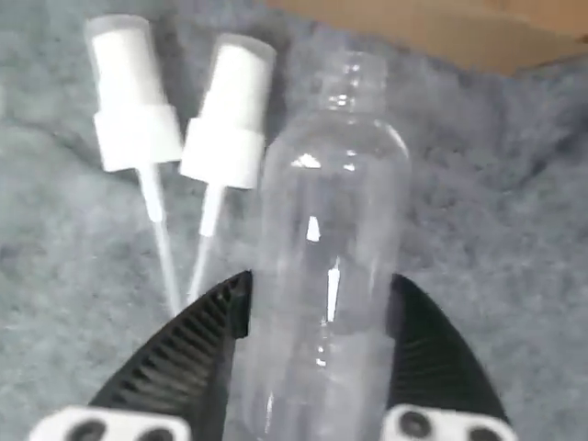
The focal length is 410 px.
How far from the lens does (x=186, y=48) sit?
12.8 cm

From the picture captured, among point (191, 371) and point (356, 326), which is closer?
point (191, 371)

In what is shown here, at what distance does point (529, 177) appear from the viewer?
13.5cm

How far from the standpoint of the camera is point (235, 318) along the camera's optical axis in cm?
11.5

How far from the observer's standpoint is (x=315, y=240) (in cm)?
12.9

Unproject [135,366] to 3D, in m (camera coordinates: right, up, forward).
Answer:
(-0.036, -0.031, 0.090)

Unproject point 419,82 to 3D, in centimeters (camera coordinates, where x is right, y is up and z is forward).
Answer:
(3.6, 4.3, 12.8)

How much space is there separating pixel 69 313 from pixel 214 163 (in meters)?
0.084

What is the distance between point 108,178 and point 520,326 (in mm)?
152

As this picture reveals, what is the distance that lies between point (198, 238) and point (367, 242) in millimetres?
58

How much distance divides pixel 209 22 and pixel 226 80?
0.074ft

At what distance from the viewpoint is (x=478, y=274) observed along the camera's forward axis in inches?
5.66

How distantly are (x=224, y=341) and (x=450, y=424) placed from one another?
0.181ft

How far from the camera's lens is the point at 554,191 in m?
0.136

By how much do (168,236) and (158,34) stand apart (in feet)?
0.213

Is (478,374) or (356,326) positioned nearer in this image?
(478,374)

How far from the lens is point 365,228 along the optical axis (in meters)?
0.128

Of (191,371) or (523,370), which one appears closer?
(191,371)

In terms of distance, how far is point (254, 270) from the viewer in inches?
5.30

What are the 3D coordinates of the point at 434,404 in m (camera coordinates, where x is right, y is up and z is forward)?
(0.026, -0.036, 0.082)

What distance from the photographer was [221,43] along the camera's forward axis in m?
0.124
